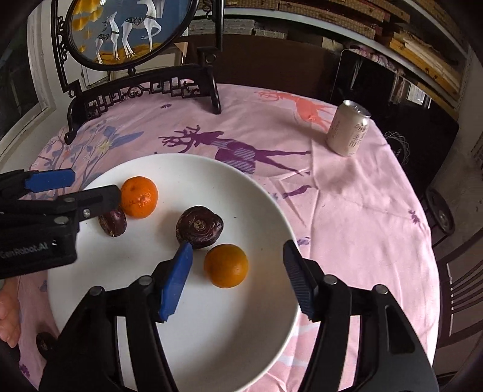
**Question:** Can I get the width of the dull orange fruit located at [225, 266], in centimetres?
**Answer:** 3.3

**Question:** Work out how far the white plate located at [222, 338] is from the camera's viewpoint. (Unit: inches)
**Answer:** 4.7

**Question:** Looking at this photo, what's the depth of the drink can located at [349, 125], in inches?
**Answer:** 9.5

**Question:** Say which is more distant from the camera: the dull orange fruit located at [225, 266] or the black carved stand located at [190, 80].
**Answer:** black carved stand

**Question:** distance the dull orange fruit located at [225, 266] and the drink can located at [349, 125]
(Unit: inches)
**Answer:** 10.7

